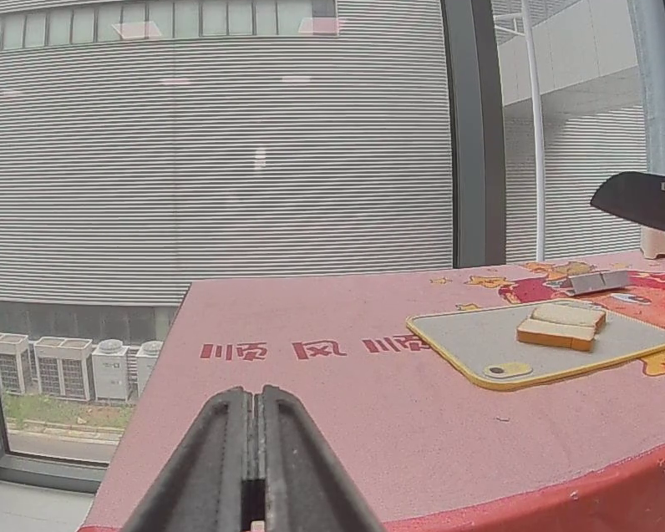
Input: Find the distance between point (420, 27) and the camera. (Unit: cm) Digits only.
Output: 116.5
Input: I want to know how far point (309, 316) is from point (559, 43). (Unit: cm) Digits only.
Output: 126.4
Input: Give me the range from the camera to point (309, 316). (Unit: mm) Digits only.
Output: 563
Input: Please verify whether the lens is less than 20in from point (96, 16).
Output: nope
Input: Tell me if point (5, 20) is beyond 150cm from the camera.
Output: nope
